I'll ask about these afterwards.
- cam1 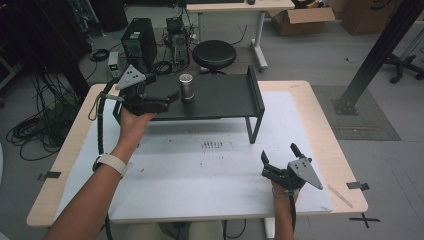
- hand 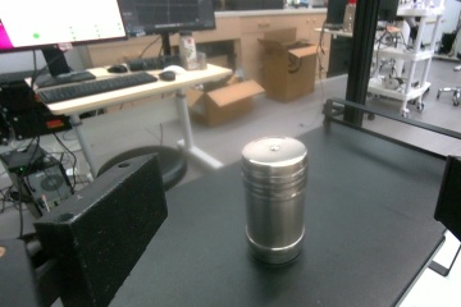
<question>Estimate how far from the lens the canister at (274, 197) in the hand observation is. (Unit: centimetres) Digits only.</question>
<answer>16.2</answer>
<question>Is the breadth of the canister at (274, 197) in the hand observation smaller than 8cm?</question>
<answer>Yes.</answer>
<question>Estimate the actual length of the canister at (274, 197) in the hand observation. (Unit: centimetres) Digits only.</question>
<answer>8.6</answer>
